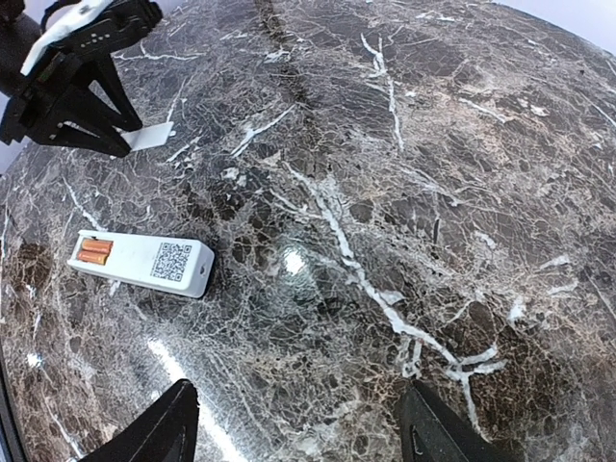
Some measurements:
Range to the spot at pixel x=490, y=135? Answer in centimeters.
20.7
Which is closer to the camera if you compare the spot at pixel x=434, y=193 and the spot at pixel x=131, y=120?
spot at pixel x=434, y=193
From this vantage point, how far off is the spot at pixel x=166, y=361? Answer in centimeters.
19.9
Can you tell me whether the spot at pixel x=392, y=382 or the spot at pixel x=380, y=272 is closer to the camera?
spot at pixel x=392, y=382
Checking: how far is the spot at pixel x=110, y=378 from the spot at pixel x=490, y=135? Answer in centimeters.
33.6
